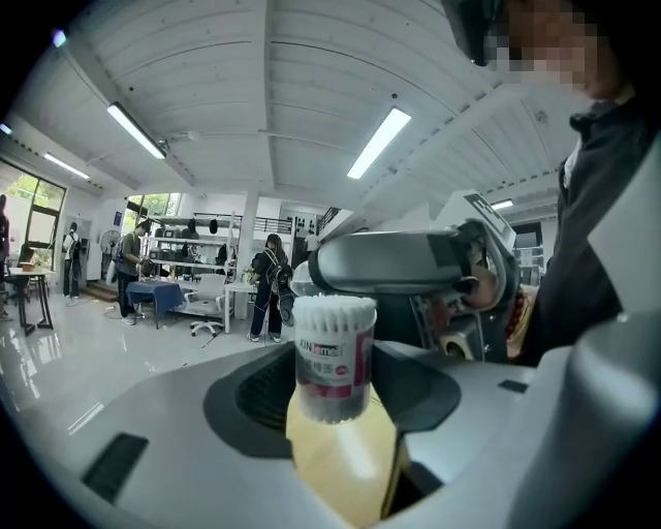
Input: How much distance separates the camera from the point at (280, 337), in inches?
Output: 89.2 inches
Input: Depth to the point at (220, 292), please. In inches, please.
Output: 83.4 inches
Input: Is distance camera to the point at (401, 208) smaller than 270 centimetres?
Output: no
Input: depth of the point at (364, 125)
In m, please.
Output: 1.500 metres
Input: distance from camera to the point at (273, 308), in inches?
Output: 85.3 inches
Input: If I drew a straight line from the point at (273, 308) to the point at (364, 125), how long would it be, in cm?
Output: 274.4 centimetres
